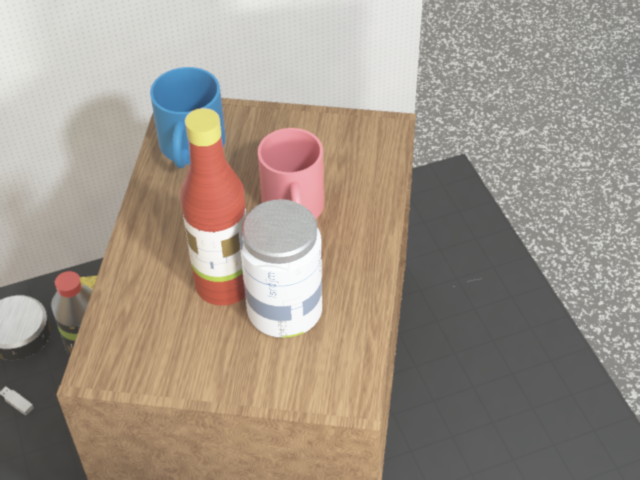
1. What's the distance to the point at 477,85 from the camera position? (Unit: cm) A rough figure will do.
~274 cm
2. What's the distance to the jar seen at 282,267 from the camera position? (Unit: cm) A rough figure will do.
~100 cm
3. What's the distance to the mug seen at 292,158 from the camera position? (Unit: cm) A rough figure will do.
~120 cm
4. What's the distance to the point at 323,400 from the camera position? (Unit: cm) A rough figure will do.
~104 cm
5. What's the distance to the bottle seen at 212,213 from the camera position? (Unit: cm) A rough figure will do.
~101 cm
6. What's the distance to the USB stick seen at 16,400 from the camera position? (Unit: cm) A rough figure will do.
~138 cm
